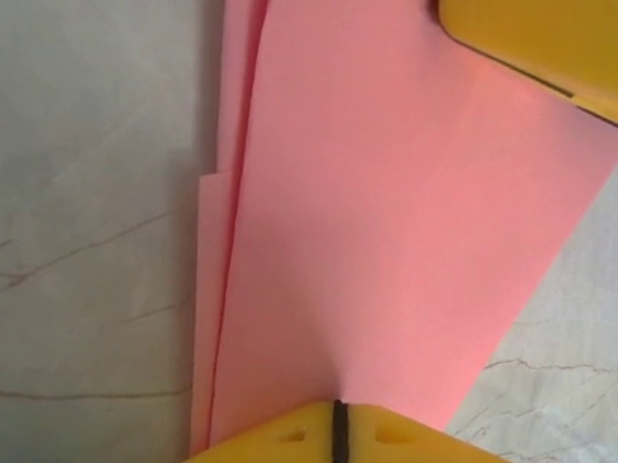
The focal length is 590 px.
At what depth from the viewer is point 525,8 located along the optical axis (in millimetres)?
69

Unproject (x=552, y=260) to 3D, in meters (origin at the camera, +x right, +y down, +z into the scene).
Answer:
(0.053, 0.006, 0.127)

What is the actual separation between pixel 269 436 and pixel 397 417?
0.059 ft

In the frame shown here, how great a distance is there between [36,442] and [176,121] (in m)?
0.04

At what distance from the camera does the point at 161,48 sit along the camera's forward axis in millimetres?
62

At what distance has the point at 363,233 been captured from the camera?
0.284 feet

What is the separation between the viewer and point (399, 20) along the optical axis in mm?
79

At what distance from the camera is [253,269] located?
7.7 cm

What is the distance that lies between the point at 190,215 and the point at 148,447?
0.099 ft

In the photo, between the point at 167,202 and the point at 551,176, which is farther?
the point at 551,176

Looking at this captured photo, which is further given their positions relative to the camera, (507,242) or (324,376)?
(507,242)

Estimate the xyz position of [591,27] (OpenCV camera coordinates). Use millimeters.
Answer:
(31, -23, 63)

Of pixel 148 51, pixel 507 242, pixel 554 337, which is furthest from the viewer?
pixel 554 337

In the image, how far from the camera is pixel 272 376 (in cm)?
8.4

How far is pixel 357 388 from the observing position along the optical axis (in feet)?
0.32

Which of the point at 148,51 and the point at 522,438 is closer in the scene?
the point at 148,51

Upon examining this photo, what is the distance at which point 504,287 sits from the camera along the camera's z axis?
117mm

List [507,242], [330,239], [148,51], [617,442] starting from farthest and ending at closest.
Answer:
[617,442] > [507,242] > [330,239] > [148,51]

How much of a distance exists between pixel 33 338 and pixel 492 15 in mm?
65

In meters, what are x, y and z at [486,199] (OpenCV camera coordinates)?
(0.032, -0.006, 0.104)

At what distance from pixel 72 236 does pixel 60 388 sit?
0.02 meters

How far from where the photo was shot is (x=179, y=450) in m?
0.08

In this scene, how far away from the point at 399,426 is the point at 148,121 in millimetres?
51
